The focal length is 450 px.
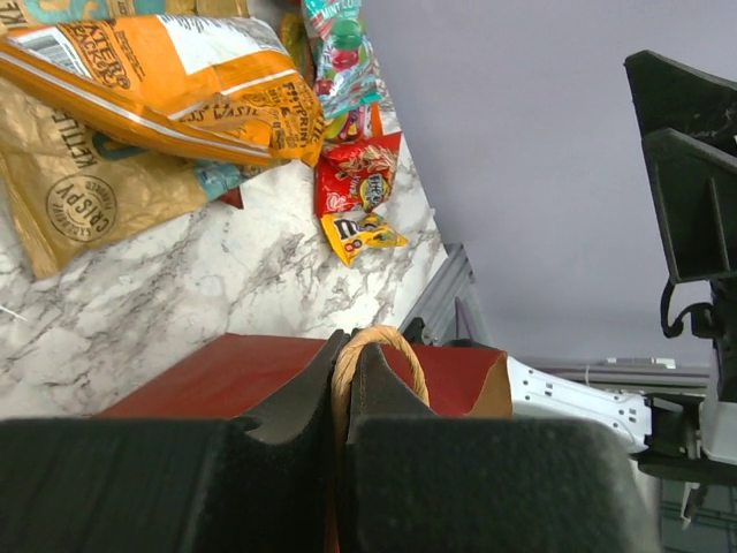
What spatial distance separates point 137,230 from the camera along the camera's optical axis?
342 mm

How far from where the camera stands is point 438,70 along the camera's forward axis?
67.1 cm

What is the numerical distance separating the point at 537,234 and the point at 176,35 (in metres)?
0.607

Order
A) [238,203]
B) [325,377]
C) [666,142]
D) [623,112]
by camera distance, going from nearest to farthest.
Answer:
[325,377] → [666,142] → [238,203] → [623,112]

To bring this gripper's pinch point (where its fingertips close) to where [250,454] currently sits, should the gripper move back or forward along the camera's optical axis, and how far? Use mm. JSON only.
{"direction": "back", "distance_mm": 110}

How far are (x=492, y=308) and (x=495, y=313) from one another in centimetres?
1.6

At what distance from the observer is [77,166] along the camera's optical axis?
294mm

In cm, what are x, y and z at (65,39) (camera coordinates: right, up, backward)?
(-18.7, 14.7, -27.1)

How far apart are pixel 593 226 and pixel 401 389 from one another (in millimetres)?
705

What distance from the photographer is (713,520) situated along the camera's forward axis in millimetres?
1984

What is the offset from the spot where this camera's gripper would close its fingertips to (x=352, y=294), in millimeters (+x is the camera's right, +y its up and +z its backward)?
(-19, 3, -439)

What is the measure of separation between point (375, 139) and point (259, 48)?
0.665 ft

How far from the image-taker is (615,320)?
2.570 feet

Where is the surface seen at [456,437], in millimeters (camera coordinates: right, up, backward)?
(6, -11, -32)

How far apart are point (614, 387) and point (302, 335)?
0.608 m

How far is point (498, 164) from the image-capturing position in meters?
0.713

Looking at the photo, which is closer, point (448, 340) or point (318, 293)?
point (318, 293)

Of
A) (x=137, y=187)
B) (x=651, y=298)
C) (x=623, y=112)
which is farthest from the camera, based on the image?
(x=651, y=298)

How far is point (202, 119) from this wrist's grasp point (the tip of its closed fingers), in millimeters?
235

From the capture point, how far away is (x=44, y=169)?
11.20 inches

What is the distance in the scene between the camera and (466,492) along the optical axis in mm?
30

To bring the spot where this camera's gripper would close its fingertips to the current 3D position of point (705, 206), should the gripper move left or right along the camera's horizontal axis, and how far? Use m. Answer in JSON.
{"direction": "right", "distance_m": 0.167}

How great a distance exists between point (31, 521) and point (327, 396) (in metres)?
0.065

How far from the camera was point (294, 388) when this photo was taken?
94mm

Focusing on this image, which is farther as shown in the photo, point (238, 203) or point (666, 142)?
point (238, 203)

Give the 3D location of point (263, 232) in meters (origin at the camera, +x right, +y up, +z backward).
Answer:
(-0.115, 0.053, -0.474)

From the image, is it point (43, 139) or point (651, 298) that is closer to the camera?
point (43, 139)
